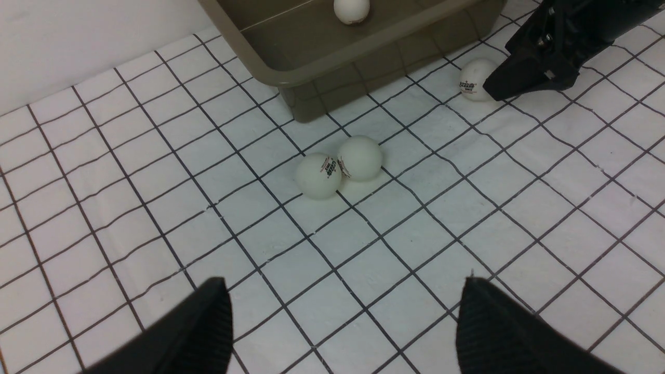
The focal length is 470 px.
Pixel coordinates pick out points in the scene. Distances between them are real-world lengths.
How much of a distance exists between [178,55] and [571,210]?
434mm

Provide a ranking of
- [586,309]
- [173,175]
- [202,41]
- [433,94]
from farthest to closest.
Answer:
[202,41], [433,94], [173,175], [586,309]

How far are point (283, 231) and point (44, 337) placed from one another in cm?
19.8

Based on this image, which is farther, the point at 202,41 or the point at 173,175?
the point at 202,41

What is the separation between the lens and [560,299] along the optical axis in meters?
0.353

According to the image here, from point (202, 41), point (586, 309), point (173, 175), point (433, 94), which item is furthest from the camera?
point (202, 41)

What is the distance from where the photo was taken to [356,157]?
15.61 inches

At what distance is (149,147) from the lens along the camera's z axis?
0.460 m

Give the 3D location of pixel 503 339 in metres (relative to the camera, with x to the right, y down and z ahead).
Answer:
(0.033, 0.029, 0.092)

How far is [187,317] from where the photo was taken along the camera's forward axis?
9.3cm

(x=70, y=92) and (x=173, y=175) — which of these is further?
(x=70, y=92)

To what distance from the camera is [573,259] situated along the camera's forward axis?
1.213 ft

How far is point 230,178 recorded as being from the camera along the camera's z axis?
0.432 m

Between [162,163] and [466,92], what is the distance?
302 millimetres

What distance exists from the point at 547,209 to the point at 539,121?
9.8 cm

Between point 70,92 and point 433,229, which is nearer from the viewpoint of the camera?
point 433,229

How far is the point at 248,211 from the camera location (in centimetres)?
41.2

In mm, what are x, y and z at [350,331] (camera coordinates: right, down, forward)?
(12, 103, 348)

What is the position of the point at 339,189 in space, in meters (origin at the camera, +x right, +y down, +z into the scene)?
(0.004, -0.003, 0.419)

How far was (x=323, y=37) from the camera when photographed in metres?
0.532

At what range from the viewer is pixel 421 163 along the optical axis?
429 millimetres

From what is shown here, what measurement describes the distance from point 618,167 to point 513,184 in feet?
0.311

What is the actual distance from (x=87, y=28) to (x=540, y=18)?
427mm
